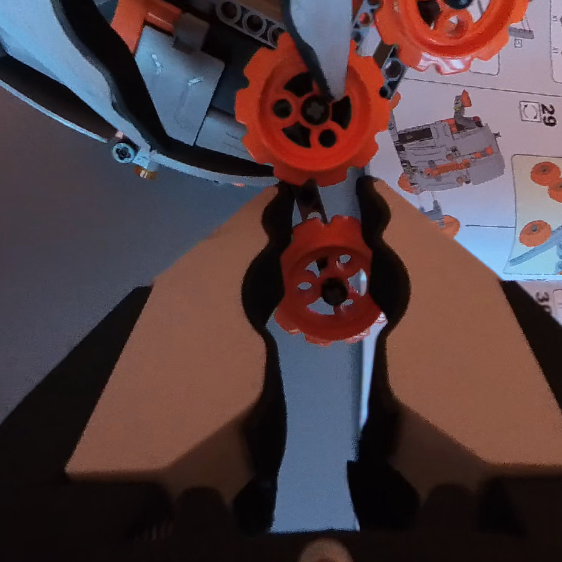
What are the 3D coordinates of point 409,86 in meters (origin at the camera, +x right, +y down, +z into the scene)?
(0.063, -0.095, 0.221)

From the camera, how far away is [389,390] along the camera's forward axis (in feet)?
0.24

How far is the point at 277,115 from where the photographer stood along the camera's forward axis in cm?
12.5

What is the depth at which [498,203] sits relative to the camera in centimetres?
21.8

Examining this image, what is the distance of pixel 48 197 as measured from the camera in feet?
0.68

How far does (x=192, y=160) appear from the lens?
0.511 ft

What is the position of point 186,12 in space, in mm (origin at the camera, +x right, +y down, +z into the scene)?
(-26, -79, 138)

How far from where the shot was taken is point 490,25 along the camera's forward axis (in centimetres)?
11.2

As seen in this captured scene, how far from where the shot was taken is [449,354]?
0.259 feet

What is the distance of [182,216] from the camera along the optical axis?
0.21 meters

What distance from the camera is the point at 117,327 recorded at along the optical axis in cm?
9.1
